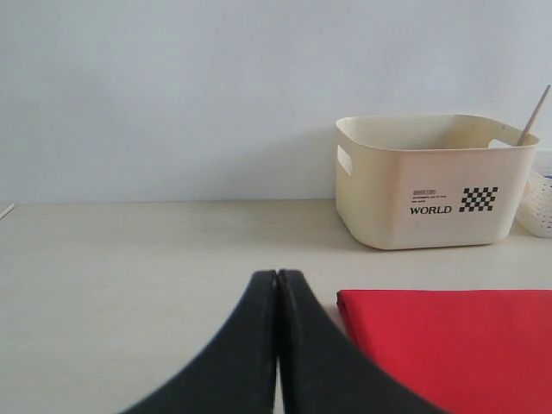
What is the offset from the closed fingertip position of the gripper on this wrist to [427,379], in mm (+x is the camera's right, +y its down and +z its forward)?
(120, 121, 223)

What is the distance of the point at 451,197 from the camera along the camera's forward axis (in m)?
0.533

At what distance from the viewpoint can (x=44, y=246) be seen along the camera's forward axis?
1.879 ft

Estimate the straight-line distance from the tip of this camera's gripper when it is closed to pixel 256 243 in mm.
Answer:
468

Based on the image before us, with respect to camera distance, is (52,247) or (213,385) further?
(52,247)

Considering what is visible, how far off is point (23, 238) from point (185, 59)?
13.26 inches

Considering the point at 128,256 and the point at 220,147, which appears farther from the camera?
the point at 220,147

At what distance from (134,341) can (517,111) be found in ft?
2.120

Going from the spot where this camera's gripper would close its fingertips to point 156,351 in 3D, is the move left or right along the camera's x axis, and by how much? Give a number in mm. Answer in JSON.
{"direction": "left", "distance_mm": 114}

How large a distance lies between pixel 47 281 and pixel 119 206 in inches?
7.87

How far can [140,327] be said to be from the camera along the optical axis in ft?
1.430

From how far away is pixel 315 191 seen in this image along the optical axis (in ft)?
2.393

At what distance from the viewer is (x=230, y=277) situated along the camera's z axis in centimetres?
51.4

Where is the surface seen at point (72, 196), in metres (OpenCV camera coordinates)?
(-0.338, 0.014, 0.713)

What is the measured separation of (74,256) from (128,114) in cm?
22.9

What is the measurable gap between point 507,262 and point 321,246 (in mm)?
237

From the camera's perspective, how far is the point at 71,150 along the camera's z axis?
0.678 m

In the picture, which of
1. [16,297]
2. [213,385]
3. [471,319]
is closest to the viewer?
[213,385]

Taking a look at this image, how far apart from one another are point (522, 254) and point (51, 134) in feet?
2.299

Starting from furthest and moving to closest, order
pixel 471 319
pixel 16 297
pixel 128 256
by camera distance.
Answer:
pixel 128 256 → pixel 16 297 → pixel 471 319

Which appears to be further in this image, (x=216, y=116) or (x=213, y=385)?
(x=216, y=116)

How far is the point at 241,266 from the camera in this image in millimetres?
533

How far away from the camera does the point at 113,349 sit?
408mm

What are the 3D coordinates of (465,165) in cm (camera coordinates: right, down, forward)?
(22.8, -2.7, 51.3)

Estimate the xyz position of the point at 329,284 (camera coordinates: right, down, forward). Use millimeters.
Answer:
(65, 114, 502)

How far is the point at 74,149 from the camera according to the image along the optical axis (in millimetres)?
678

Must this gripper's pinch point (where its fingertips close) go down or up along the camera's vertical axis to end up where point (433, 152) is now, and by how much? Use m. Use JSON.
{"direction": "up", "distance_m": 0.073}
